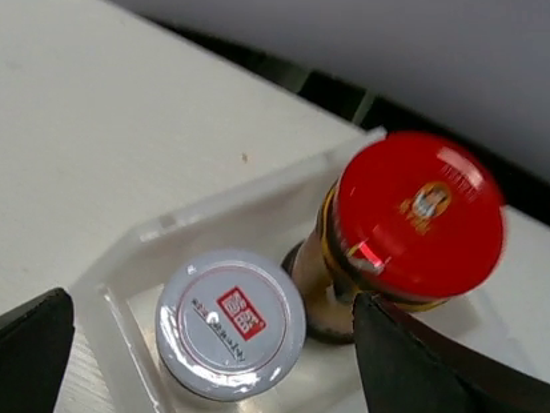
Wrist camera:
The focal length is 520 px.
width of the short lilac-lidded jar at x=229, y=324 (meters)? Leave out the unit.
0.060
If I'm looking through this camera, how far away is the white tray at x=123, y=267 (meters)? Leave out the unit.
0.248
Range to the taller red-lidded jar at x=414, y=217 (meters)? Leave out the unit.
0.189
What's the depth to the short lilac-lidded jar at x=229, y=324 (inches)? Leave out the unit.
8.3
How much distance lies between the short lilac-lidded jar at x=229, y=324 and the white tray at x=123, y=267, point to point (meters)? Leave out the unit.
0.067
